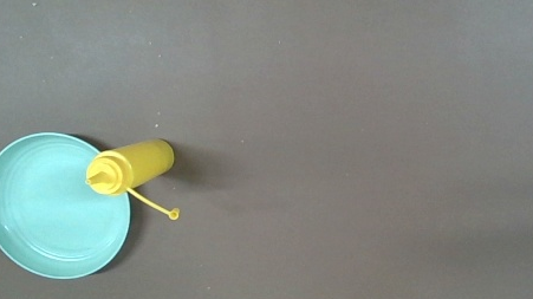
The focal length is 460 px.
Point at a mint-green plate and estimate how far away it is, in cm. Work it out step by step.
Location: (59, 228)
Edge pixels: (12, 143), (95, 270)
Size in the image = √((95 − 12)² + (270 − 143)²) = 152 px
True size ≈ 19.8 cm
Distance from the camera = focal length × true size ÷ size in the image = 460 × 19.8 ÷ 152 = 59.9 cm
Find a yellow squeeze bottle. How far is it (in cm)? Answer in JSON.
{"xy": [117, 171], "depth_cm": 46.5}
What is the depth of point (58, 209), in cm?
61.9
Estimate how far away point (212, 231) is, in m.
0.623
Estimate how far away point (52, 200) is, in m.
0.617
